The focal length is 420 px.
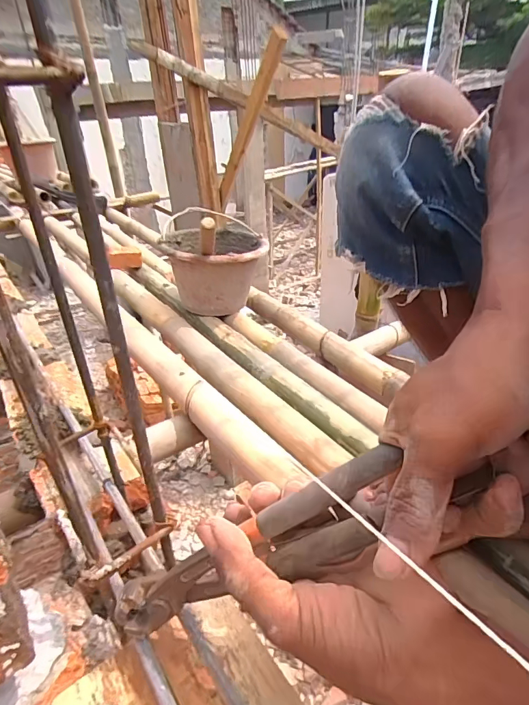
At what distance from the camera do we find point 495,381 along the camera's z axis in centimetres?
17.7

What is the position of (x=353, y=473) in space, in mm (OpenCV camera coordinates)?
(45, 61, 211)

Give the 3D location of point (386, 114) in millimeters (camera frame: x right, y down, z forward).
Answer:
(96, -188, 331)

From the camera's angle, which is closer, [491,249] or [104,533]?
[491,249]

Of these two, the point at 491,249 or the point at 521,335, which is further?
the point at 491,249

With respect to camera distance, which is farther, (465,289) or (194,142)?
(194,142)

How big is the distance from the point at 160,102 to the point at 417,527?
7.337 ft

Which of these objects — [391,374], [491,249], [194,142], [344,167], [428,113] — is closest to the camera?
[491,249]

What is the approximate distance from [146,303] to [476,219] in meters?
0.815

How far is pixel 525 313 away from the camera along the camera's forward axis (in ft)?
0.625

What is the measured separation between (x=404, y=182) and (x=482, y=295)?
0.504 ft

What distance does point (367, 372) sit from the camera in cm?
80.9

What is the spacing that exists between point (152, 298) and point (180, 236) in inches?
6.58

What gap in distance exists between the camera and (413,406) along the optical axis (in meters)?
0.197

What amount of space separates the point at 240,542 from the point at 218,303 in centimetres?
75.7

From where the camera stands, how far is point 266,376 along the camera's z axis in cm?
77.7

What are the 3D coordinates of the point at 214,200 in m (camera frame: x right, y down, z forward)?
(-0.255, -0.771, 2.127)

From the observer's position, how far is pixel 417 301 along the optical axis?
377mm

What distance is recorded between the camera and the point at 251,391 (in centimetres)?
72.4

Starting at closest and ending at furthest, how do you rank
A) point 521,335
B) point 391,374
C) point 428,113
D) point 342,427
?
point 521,335
point 428,113
point 342,427
point 391,374

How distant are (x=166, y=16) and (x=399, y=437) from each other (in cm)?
229.0

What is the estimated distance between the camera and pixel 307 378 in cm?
77.4

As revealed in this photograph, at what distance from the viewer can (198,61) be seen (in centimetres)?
201.8
